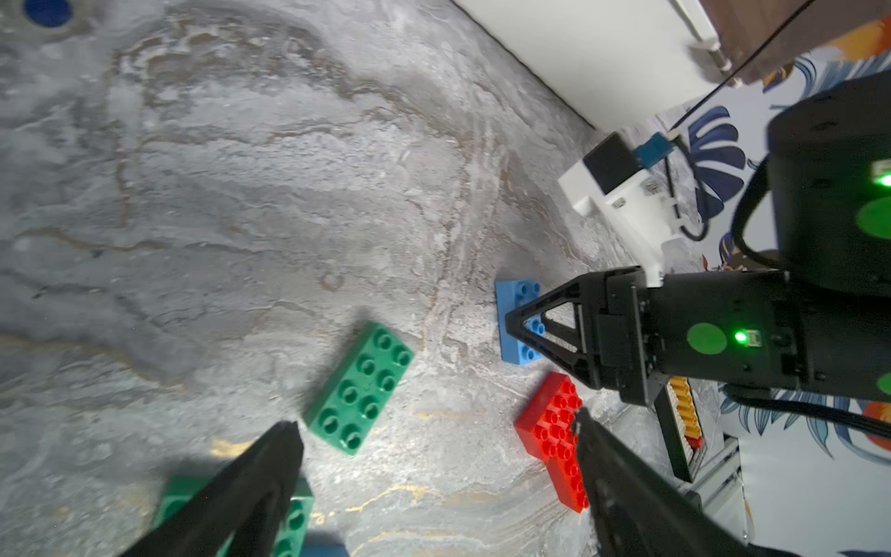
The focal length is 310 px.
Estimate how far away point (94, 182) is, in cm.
14.1
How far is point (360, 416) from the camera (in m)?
0.177
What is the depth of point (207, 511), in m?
0.066
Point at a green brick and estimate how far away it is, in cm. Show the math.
Location: (361, 388)
Edges: (336, 371), (385, 405)
Size in pixels = sqrt((385 - 336)^2 + (405 - 371)^2) = 60 px
Real size ≈ 3.5 cm
Depth = focal length * real size / size in pixels = 310 * 3.5 / 60 = 18.1 cm
